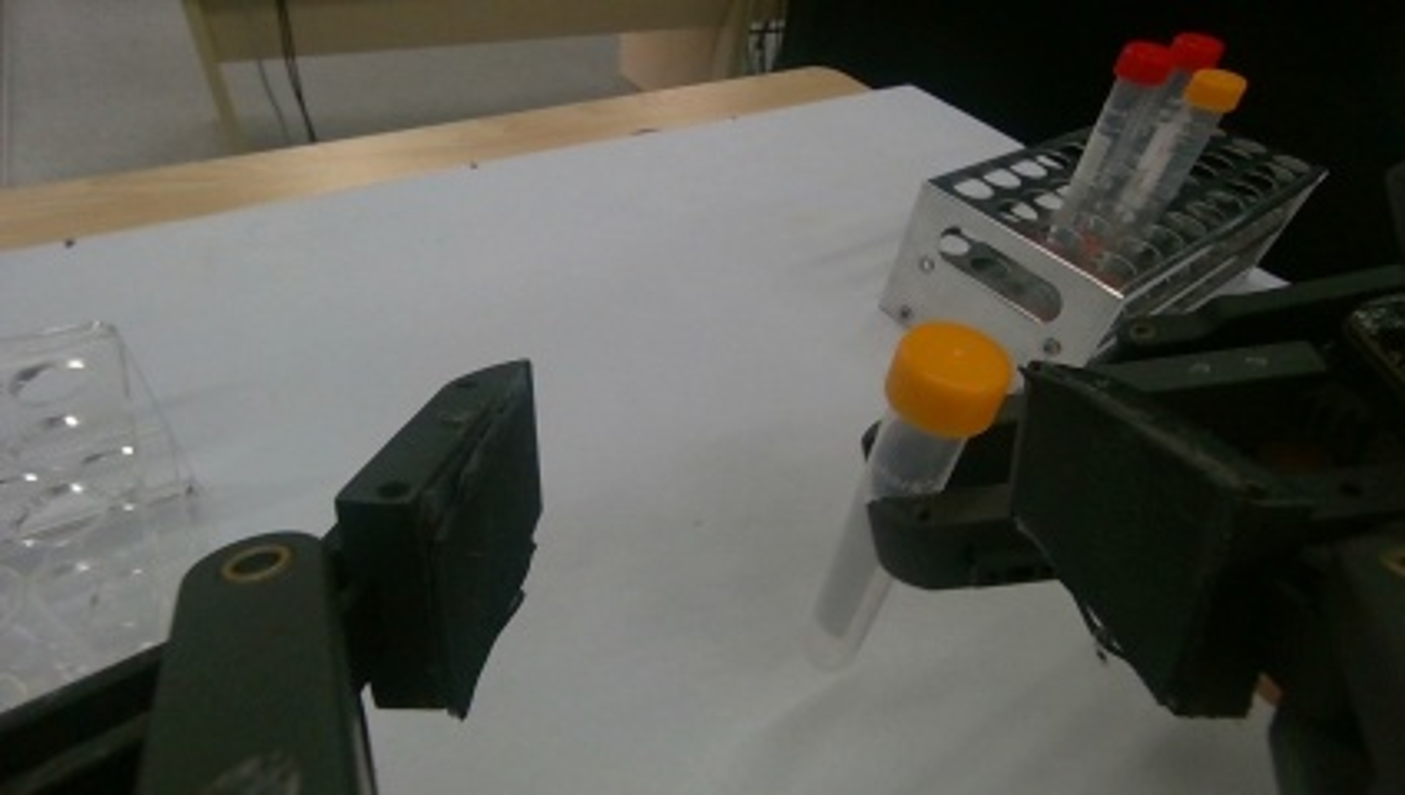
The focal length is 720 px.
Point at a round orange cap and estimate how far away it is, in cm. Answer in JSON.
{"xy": [949, 372], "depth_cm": 13.1}
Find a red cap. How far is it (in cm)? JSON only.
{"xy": [1144, 61], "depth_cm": 30.6}
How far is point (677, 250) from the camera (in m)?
0.396
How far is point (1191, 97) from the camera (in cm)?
31.0
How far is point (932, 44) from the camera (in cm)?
121.6
